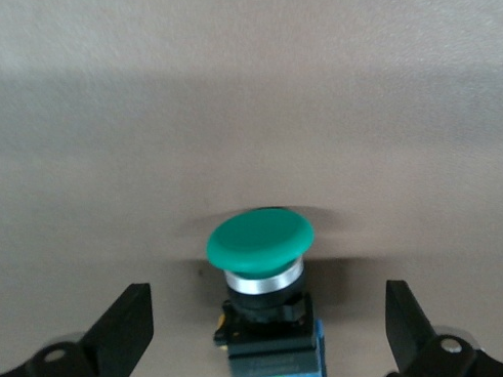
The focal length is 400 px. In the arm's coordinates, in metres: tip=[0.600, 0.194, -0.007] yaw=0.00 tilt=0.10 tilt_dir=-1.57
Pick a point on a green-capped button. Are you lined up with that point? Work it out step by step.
Green-capped button: pixel (257, 243)
Where the gripper would land: (271, 290)
Gap right in the picture ≈ -0.002 m
Gap up in the picture ≈ 0.031 m
Picture right, in the arm's axes = (cos(yaw), sin(yaw)) = (cos(0.00), sin(0.00)) = (1.000, 0.000)
Picture up, in the arm's axes = (-sin(yaw), cos(yaw)) = (0.000, 1.000)
Move = gap right * picture right + gap up * picture up = -0.002 * (1.000, 0.000) + 0.031 * (0.000, 1.000) = (-0.002, 0.031) m
New position = tip + move = (0.600, 0.194) + (-0.002, 0.031) = (0.598, 0.225) m
Distance to move = sqrt((-0.002)^2 + 0.031^2) = 0.031 m
Lined up (within 0.02 m)? 0.031 >= 0.02, so no
